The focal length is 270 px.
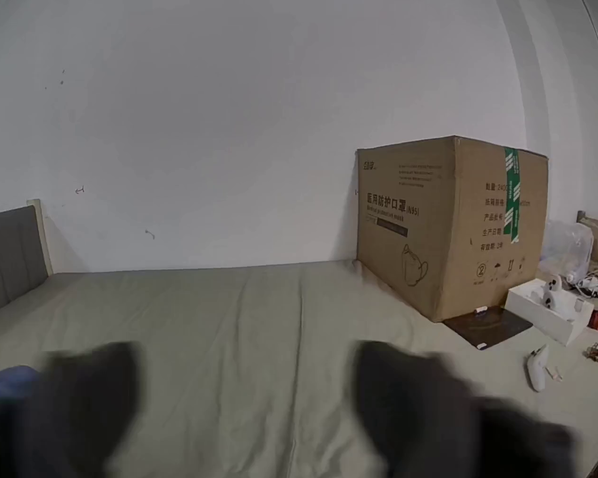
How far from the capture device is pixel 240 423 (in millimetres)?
370

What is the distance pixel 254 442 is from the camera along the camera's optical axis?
1.099ft

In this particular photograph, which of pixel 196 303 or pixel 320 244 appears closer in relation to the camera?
pixel 196 303

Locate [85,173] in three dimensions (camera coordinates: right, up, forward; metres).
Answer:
(-0.916, 0.287, 0.886)

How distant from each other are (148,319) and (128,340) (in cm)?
11.7

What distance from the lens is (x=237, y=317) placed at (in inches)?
28.07

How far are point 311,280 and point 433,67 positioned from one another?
1.261m

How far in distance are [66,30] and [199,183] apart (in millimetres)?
1087

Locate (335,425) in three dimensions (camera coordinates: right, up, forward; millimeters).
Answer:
(74, -305, 377)

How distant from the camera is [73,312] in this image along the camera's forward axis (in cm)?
62.3

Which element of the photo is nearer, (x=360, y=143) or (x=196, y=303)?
(x=196, y=303)

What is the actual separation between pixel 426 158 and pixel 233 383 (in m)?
0.738

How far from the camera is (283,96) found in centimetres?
102.2

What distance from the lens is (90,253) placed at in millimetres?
970

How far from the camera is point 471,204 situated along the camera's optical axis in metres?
0.622

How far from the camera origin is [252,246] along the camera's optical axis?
113.9 centimetres

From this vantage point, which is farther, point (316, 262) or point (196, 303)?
point (316, 262)

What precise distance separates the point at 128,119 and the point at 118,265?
26.07 inches

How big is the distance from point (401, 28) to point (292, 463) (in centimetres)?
166.4

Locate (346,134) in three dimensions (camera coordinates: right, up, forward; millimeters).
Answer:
(224, 452, 1122)

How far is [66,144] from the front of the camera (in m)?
0.828
